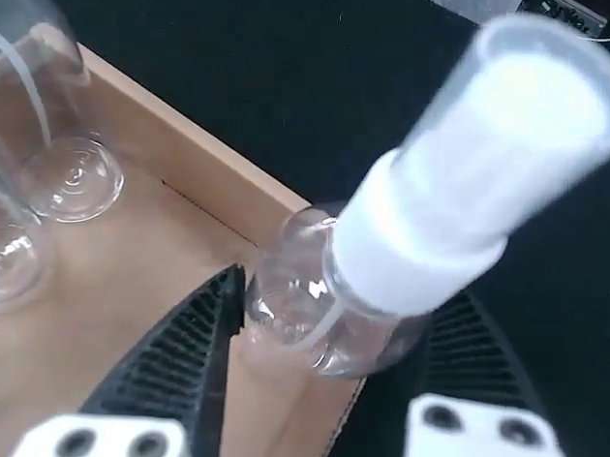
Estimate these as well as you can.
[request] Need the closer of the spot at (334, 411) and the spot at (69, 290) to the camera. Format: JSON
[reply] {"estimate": "spot at (334, 411)"}
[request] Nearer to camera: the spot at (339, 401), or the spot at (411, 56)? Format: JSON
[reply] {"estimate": "spot at (339, 401)"}
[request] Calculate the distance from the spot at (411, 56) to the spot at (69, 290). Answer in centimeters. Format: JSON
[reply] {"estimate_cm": 19.4}
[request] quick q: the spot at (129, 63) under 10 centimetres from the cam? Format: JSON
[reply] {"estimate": false}
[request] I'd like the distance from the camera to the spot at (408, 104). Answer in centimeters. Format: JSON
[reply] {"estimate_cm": 21.9}
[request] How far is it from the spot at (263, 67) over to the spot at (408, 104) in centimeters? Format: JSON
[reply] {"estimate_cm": 7.3}
